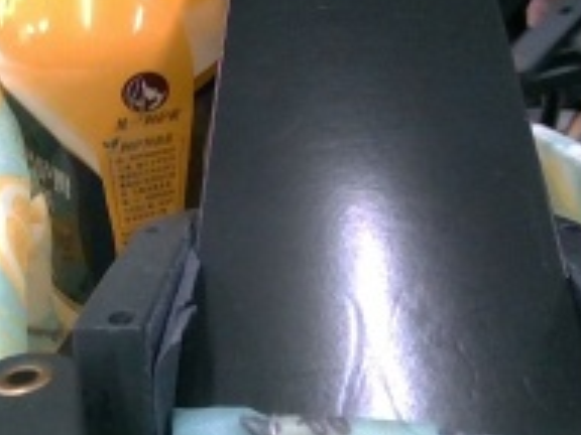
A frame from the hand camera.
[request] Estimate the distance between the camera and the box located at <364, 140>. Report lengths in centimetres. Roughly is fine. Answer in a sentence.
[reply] The camera is 10 cm from the box located at <364, 140>.
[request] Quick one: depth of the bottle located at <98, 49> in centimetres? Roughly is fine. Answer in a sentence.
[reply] It's 14 cm away.
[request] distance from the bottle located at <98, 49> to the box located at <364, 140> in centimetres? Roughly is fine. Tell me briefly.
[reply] About 7 cm, straight-line.
